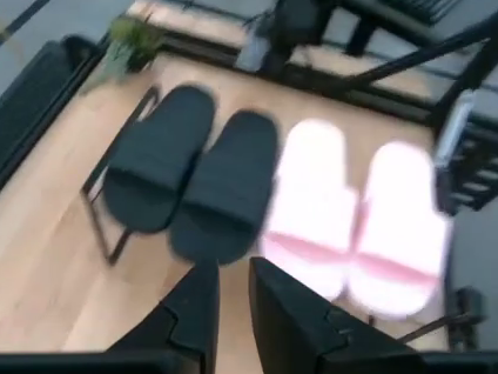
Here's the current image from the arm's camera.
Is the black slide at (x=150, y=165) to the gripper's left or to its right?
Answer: Left.
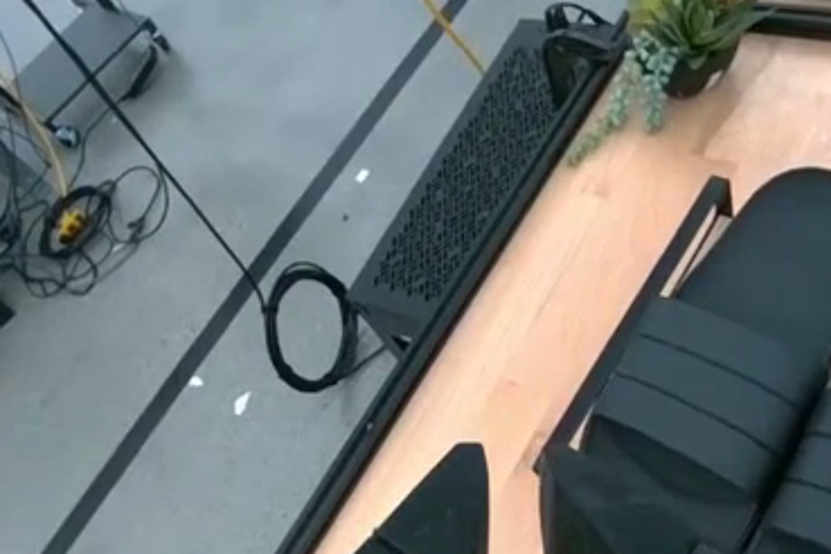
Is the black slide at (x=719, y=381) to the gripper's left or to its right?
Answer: Right.
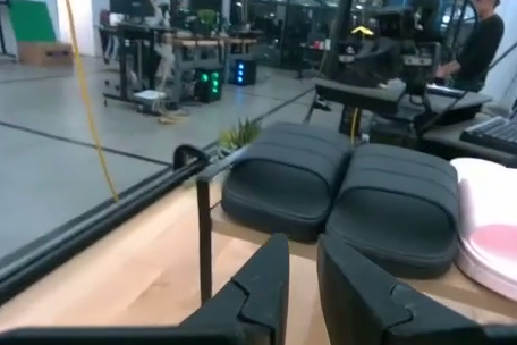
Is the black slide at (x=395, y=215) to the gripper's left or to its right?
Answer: Right.
